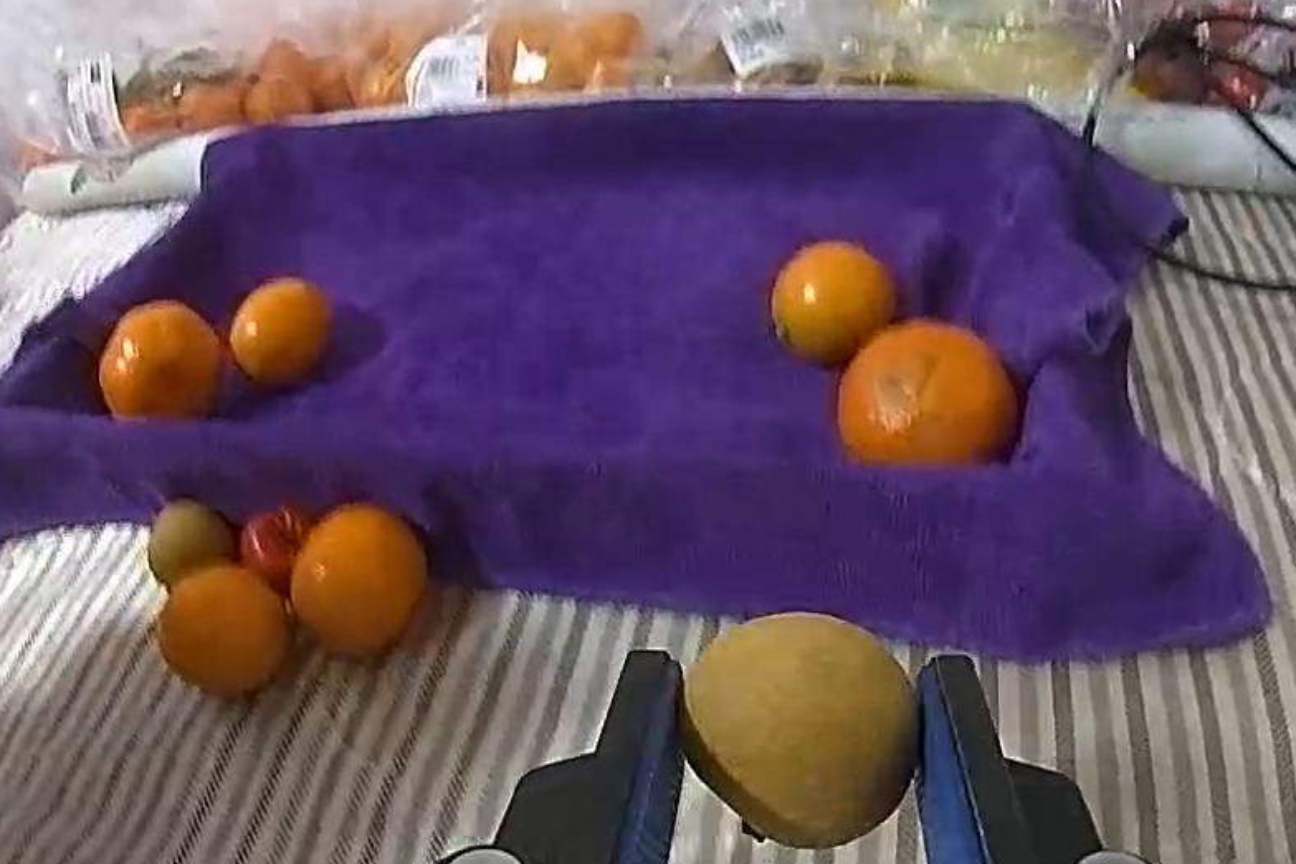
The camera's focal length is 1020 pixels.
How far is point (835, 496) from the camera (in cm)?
21.2
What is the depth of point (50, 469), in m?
0.257
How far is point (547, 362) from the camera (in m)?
0.306
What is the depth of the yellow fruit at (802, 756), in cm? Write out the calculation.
Actual span ≈ 2.7 cm
Edge pixels: (802, 613), (802, 848)
Apparent span = 848 - 613 = 235 px
Depth = focal length · actual span / apparent span = 1020 · 2.7 / 235 = 11.7 cm
